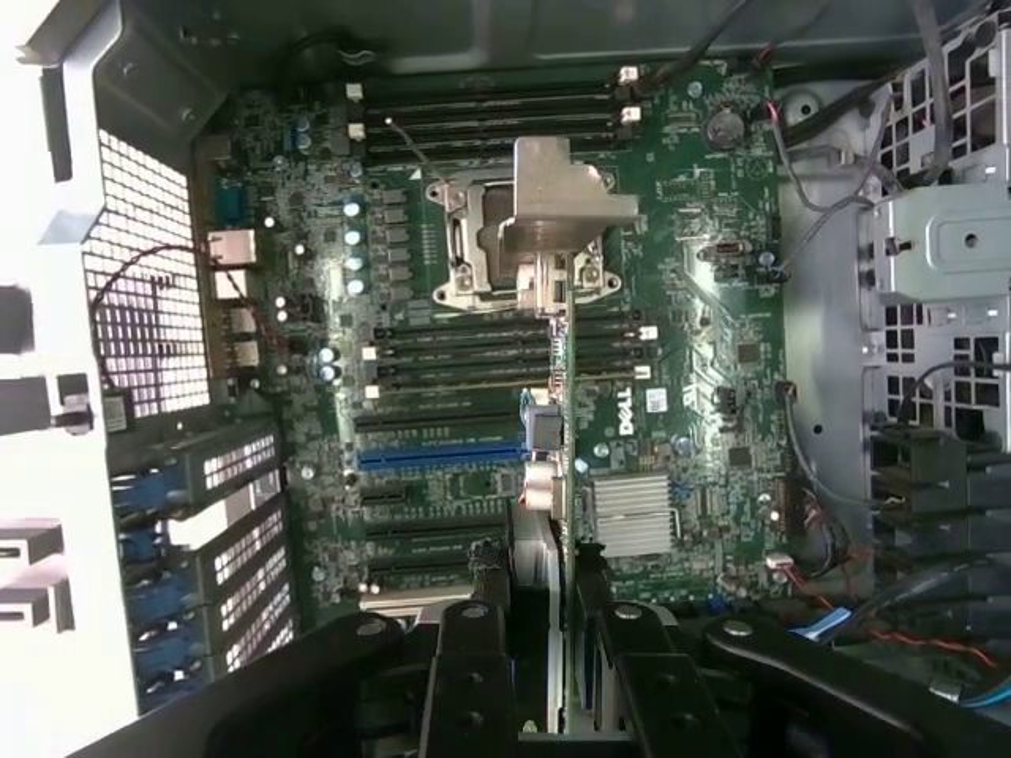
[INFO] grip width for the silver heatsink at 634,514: 1.7 inches
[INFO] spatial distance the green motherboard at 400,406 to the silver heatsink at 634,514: 5.7 inches
